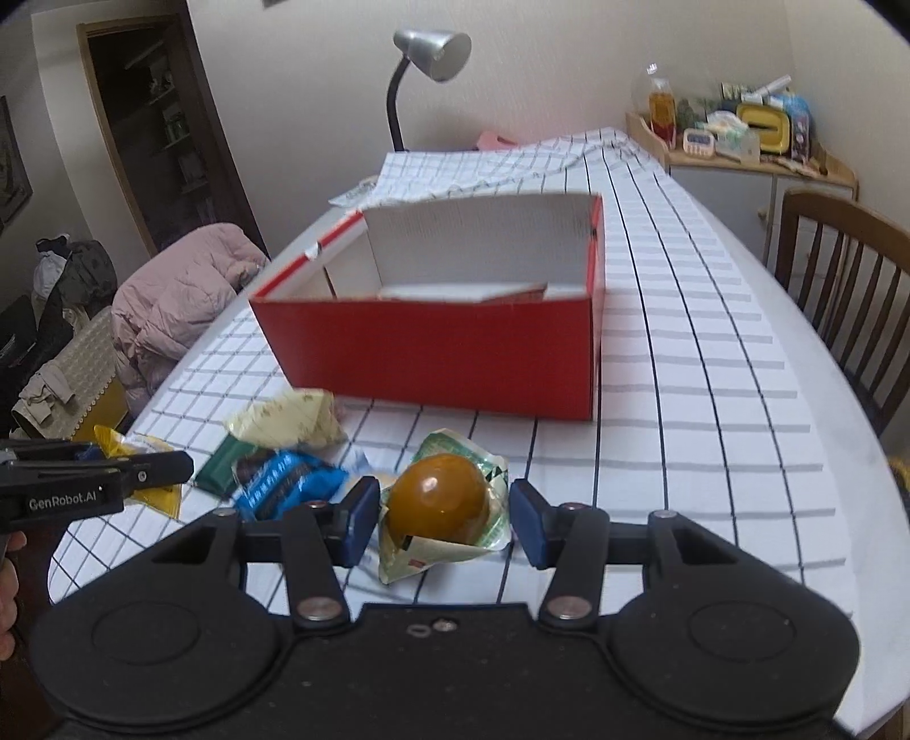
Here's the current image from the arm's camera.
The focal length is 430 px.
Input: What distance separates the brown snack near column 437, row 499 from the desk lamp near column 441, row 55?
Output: Close to 96.1cm.
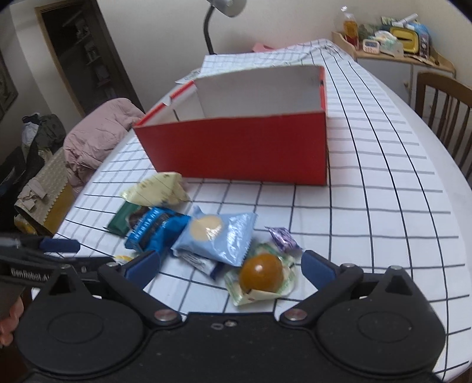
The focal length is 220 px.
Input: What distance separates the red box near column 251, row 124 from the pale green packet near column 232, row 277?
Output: Close to 16.3cm.
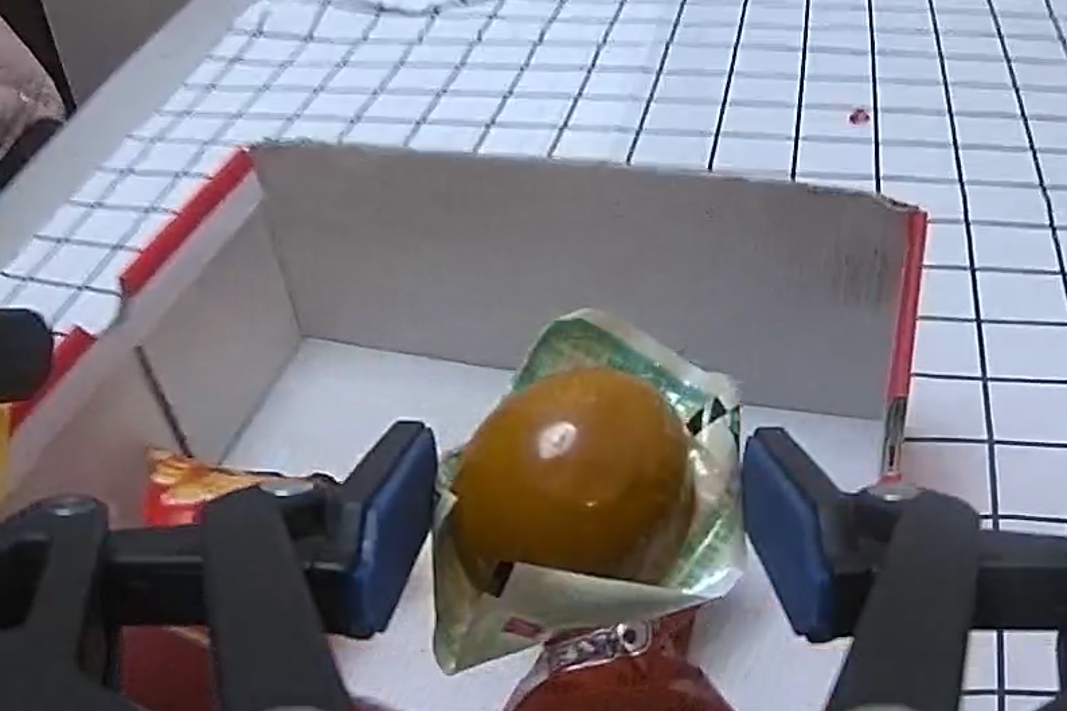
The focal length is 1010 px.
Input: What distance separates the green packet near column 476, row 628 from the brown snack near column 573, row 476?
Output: Close to 2.8cm.
